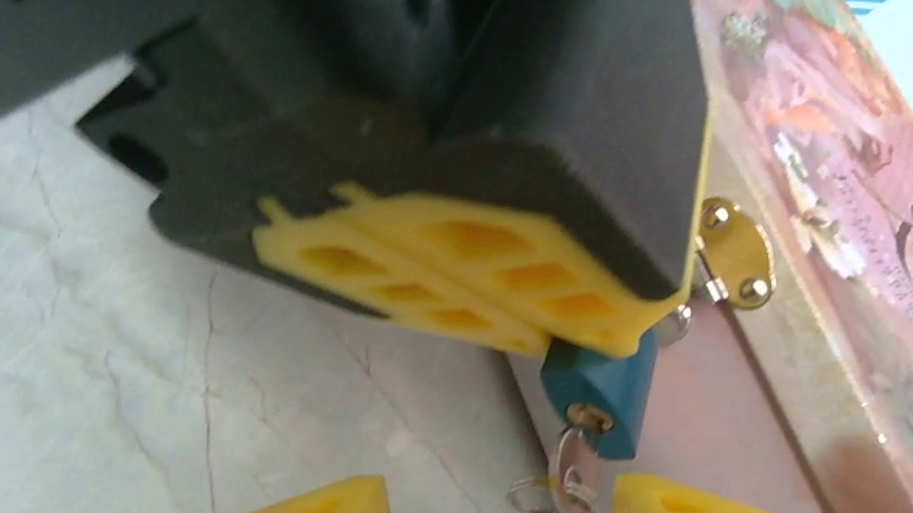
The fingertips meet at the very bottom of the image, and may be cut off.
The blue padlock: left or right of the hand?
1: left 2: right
2
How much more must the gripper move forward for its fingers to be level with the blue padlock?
0.2 in
